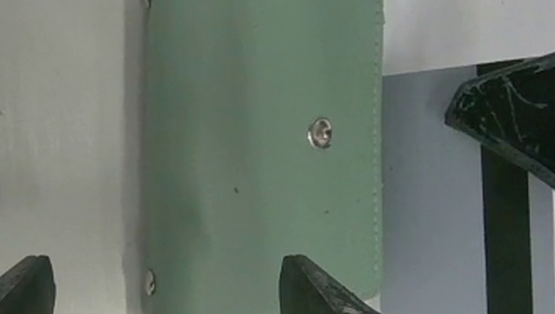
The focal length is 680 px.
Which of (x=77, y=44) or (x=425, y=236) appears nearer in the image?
(x=77, y=44)

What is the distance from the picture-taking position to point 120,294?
0.573 ft

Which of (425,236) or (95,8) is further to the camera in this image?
(425,236)

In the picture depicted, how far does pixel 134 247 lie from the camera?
17.6cm

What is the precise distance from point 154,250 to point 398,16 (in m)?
0.115

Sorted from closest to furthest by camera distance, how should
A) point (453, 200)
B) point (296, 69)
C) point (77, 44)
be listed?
point (77, 44)
point (296, 69)
point (453, 200)

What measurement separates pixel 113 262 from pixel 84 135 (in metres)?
0.034

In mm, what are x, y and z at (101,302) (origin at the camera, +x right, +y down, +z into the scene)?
(-46, 38, 172)

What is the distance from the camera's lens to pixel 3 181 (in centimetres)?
15.3

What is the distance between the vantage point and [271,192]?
0.183m

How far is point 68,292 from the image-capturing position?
0.543 ft

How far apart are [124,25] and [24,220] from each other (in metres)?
0.055

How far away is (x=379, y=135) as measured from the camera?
0.207 meters

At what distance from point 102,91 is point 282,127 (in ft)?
0.158

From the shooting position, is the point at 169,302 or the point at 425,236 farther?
the point at 425,236

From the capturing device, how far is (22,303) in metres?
0.111

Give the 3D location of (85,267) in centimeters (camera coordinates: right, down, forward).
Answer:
(-4.9, 2.8, 16.8)

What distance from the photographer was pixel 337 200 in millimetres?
198

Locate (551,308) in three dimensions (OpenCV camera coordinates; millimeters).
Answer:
(73, 42, 195)

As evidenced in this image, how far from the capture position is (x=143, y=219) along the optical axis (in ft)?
0.582

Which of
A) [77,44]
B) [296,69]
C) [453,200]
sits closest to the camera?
[77,44]

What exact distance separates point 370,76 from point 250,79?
42 millimetres

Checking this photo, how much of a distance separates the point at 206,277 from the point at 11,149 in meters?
0.059
